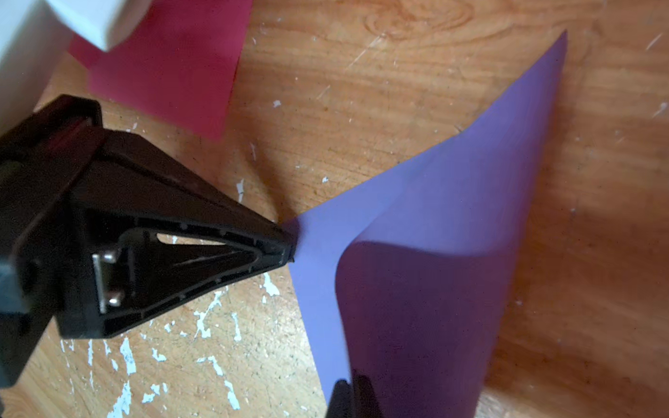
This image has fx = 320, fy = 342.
Distance of point (196, 38) from the lens?
[A] 8 inches
[B] 4 inches
[C] 11 inches
[D] 5 inches
A
Distance of the magenta sheet seen at (180, 41) from the lens?
[A] 5 inches
[B] 3 inches
[C] 2 inches
[D] 8 inches
D
Distance of point (256, 95) from the lens?
[A] 7 inches
[B] 10 inches
A
Distance of point (374, 112) from the lens?
[A] 25 inches
[B] 3 inches
[C] 5 inches
[D] 12 inches
C
Distance of point (180, 116) from the lens?
[A] 8 inches
[B] 4 inches
[C] 14 inches
A
Distance of point (240, 76) from the lens?
[A] 2 inches
[B] 7 inches
[C] 4 inches
[D] 1 inch
B
